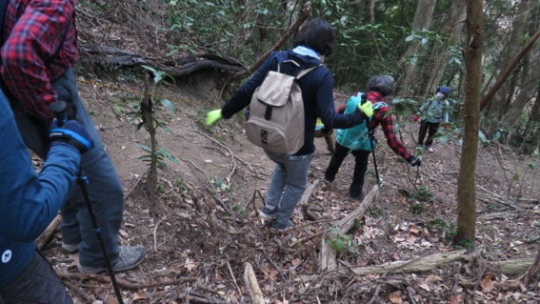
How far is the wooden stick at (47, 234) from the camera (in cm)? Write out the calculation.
Edges: (61, 217), (36, 247)
Real span ≈ 31.1 cm
Apparent span = √((61 − 36)² + (247 − 217)²) = 39 px
Focal length ≈ 400 px
Distance = focal length × real span / apparent span = 400 × 31.1 / 39 = 319.0 cm
